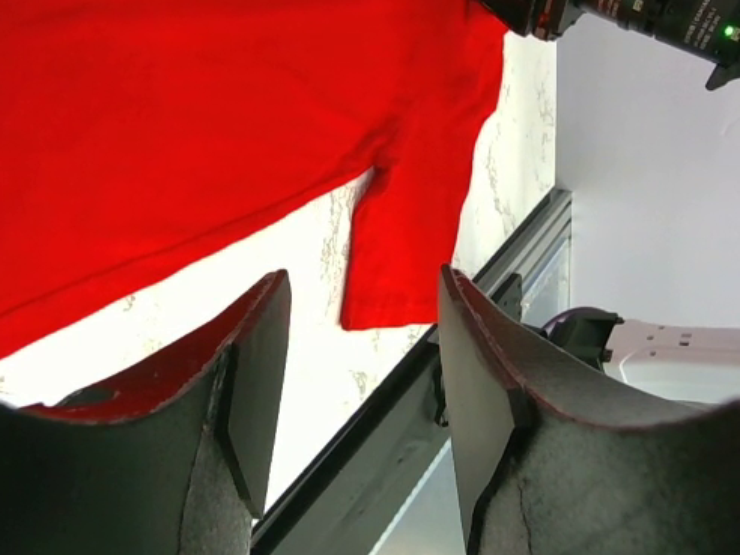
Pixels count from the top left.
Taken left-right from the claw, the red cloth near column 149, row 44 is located 9.8 centimeters left.
